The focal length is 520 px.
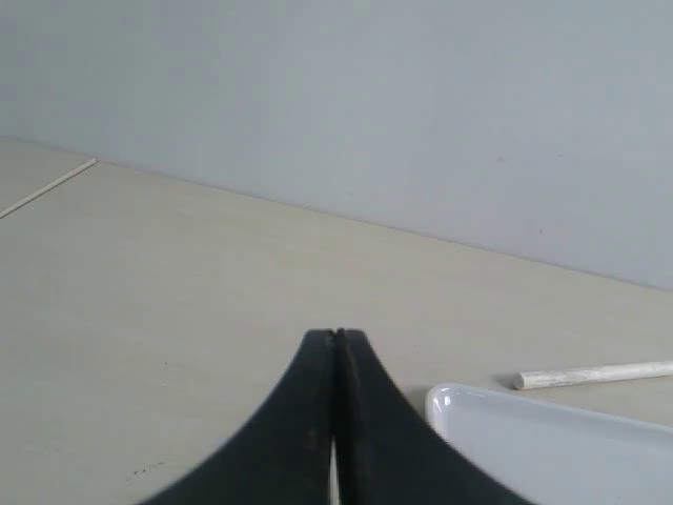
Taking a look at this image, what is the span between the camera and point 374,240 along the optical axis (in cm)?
65.6

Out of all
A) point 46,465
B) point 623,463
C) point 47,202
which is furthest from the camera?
point 47,202

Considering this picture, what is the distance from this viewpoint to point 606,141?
1.983 ft

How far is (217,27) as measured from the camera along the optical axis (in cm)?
60.1

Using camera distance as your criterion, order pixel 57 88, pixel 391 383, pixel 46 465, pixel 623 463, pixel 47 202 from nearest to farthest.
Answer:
pixel 391 383
pixel 46 465
pixel 623 463
pixel 47 202
pixel 57 88

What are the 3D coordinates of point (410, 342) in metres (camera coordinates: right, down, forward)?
(0.071, 0.105, 0.479)

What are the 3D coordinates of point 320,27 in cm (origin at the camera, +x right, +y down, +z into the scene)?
(-1.6, -22.7, 58.6)

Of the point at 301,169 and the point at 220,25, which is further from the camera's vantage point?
the point at 301,169

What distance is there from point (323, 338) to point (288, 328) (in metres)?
0.360

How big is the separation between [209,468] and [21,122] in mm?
767

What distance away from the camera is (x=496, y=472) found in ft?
1.187

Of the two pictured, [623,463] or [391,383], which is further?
[623,463]

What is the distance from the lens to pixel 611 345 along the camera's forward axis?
1.774 feet

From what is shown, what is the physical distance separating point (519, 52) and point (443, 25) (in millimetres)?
89

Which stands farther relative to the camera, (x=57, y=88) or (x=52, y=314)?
(x=57, y=88)

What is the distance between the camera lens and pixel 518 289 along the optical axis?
61.1 cm

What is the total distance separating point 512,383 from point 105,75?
0.579 metres

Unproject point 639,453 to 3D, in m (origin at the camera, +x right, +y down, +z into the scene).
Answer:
(0.237, 0.175, 0.406)

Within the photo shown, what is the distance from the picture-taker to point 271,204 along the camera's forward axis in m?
0.693

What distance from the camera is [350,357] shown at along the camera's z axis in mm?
100

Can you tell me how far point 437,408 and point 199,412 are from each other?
0.177m

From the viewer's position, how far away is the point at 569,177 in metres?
0.630

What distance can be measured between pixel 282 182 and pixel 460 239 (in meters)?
0.249
